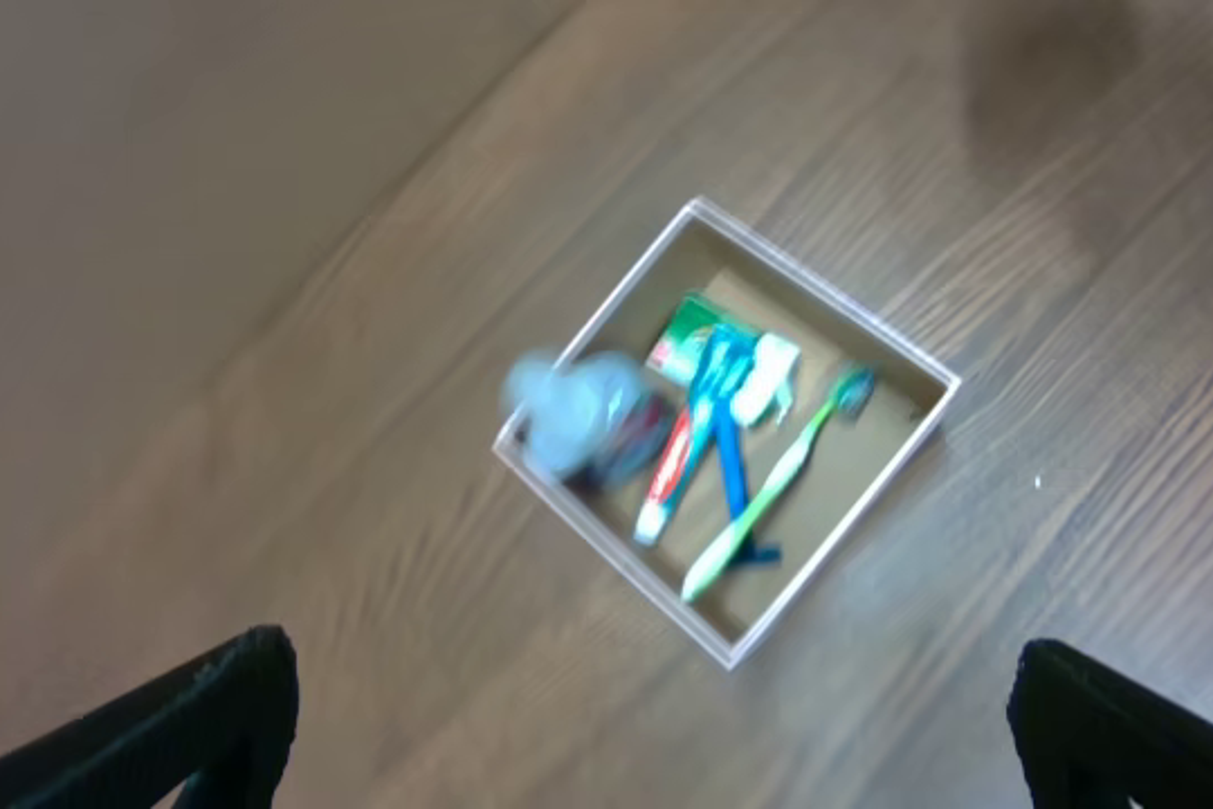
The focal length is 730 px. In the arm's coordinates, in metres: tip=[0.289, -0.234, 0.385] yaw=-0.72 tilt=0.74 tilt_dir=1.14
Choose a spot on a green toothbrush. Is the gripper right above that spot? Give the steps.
Green toothbrush: at (850, 394)
Going straight down, the gripper lands at: (811, 605)
Error right in the image ≈ 0.031 m
Error up in the image ≈ 0.133 m
Image right, in the arm's axes = (cos(yaw), sin(yaw)) = (cos(-0.72), sin(-0.72)) = (0.752, -0.659)
Image up, in the arm's axes = (-sin(yaw), cos(yaw)) = (0.659, 0.752)
Move = error right * image right + error up * image up = 0.031 * (0.752, -0.659) + 0.133 * (0.659, 0.752) = (0.111, 0.080) m
Goal = tip + move = (0.289, -0.234) + (0.111, 0.080) = (0.400, -0.154) m
Length of the move = sqrt(0.111^2 + 0.080^2) = 0.137 m
Lined up (within 0.02 m)? 0.137 >= 0.02, so no
